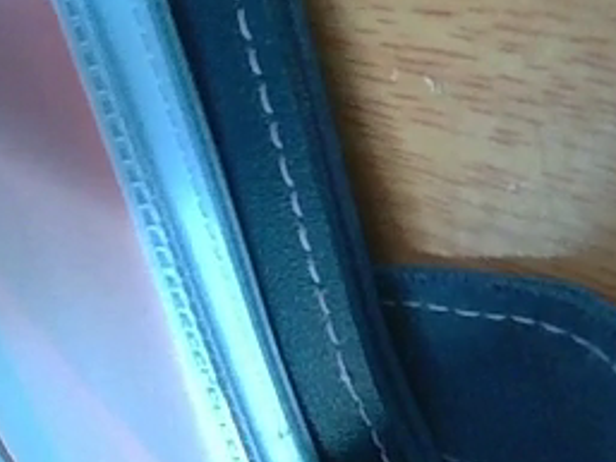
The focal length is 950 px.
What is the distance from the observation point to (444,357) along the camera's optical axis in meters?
0.076

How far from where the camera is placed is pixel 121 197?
84 millimetres

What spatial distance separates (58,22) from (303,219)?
0.084 ft

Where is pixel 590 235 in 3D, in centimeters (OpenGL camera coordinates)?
(2.0, 0.0, -6.5)

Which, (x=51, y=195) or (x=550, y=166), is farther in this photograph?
(x=51, y=195)

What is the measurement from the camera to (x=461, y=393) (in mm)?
77

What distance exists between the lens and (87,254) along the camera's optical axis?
0.092 m

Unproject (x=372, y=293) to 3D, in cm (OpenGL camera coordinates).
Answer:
(0.5, -0.5, -7.8)

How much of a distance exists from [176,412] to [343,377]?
23mm

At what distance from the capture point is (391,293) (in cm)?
7.7

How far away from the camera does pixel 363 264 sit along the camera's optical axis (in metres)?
0.077

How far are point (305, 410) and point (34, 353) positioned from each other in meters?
0.040

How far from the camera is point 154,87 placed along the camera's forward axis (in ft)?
0.245

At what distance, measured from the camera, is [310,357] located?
0.082 m

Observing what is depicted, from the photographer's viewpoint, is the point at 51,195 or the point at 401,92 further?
the point at 51,195

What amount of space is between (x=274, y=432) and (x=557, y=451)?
2.7 centimetres

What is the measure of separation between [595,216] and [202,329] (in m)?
0.038

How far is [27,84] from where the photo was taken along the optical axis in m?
0.085

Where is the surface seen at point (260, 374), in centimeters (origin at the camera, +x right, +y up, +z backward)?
(-0.4, -1.3, -8.5)

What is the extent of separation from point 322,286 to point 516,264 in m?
0.016
